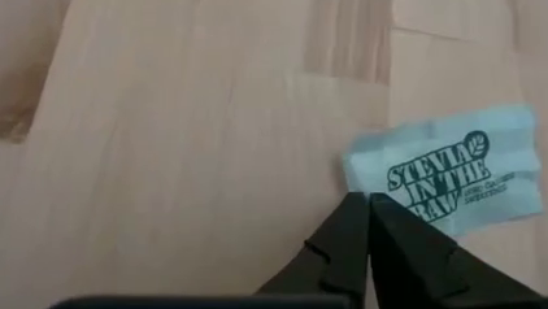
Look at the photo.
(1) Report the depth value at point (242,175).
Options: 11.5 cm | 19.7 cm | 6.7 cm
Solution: 11.5 cm
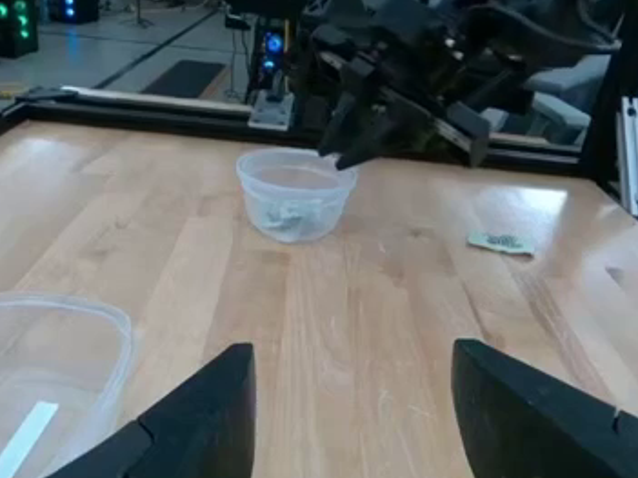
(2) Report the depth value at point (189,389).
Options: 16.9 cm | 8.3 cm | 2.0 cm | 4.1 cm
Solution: 8.3 cm
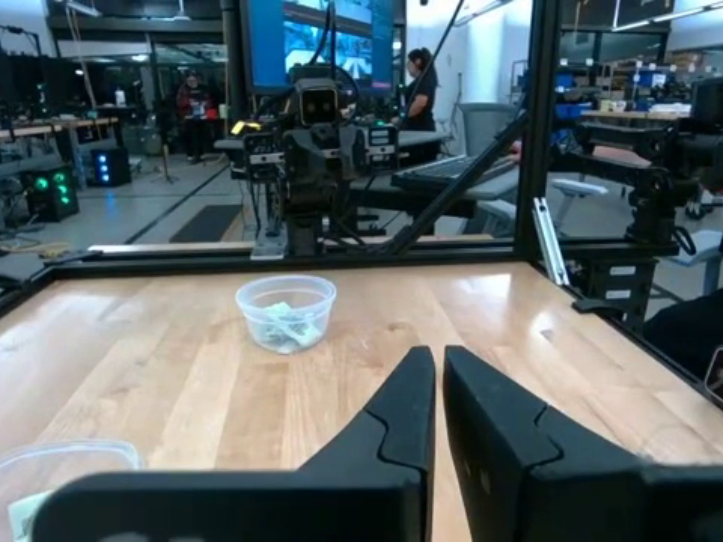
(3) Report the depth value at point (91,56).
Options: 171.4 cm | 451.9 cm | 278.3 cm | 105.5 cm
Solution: 451.9 cm
